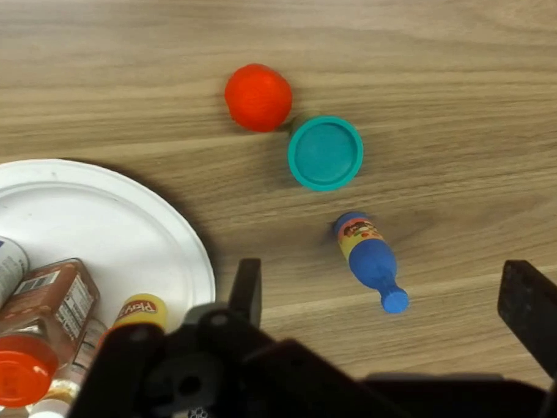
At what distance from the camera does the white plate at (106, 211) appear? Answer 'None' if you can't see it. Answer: Roughly 13.7 inches.
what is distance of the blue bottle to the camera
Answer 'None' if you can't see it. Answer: Roughly 12.2 inches.
